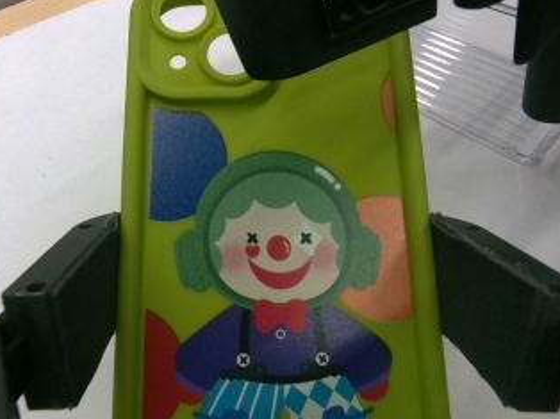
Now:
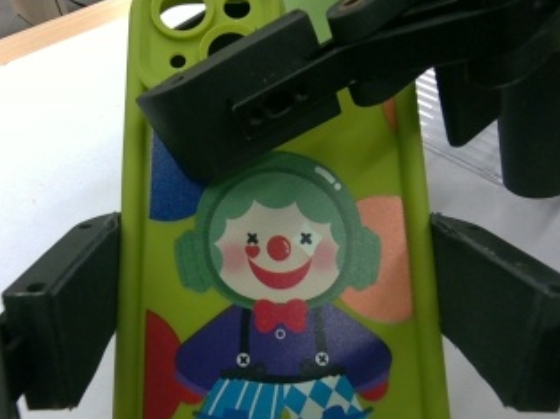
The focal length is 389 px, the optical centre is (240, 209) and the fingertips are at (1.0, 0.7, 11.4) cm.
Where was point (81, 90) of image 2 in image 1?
[87, 62]
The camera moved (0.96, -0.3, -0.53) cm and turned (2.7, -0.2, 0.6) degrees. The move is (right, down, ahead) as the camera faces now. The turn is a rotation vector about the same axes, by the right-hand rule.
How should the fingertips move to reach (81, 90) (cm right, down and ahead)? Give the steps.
Same point in image 1: (87, 62)
Lens distortion: small
With the camera's turn undone = (87, 62) rotated by (-2.7, 0.2, -0.6) degrees = (90, 84)
Shift in x = 90 - 81 = 9 px, too small to triangulate
Estimated depth ≈ 30.7 cm
Right of the camera ≈ -12.7 cm
Down from the camera ≈ -9.5 cm
From the fingertips = (right, down, depth) - fingertips = (-12.7, -9.5, 30.7) - (1.0, 0.7, 11.4) = (-13.7, -10.2, 19.3) cm
Would the fingertips close on that exact spot? no
